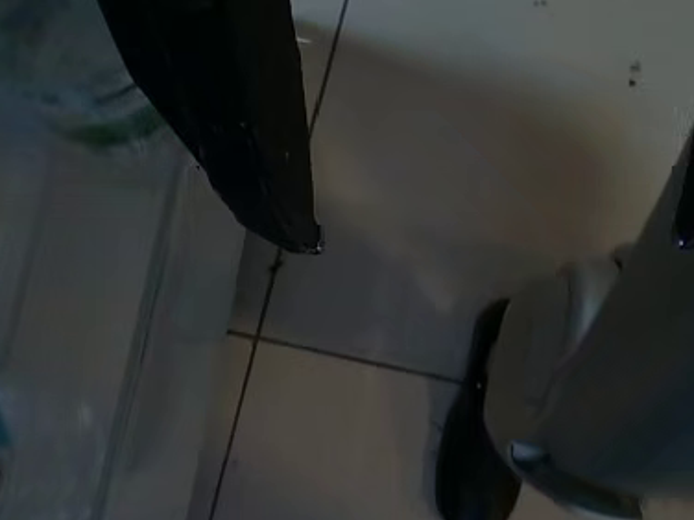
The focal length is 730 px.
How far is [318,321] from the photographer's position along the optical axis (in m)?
0.614

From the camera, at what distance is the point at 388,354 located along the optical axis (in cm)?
60.5

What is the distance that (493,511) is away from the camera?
556 millimetres

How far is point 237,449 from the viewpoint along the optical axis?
594 millimetres

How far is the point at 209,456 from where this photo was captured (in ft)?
1.951

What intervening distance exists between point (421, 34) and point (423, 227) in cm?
16.9

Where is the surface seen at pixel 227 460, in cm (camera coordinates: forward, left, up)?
(59.3, 9.5, -16.2)

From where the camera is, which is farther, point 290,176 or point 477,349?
point 477,349

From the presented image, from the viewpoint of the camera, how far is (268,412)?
60.0cm

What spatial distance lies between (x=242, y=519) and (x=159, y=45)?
0.555 m

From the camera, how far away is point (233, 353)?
610 millimetres

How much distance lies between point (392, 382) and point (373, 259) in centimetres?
10.5

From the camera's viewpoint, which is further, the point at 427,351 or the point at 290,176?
the point at 427,351

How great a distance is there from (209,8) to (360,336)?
0.541 m

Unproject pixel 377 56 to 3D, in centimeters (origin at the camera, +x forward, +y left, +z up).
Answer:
(64.5, -2.8, 17.3)

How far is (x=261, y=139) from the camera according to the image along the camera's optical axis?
0.091m

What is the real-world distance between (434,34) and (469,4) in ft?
0.136

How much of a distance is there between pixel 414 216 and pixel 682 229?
0.522 m

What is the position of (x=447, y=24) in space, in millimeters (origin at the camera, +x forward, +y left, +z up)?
(647, -89, 203)

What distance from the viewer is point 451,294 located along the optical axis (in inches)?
24.04
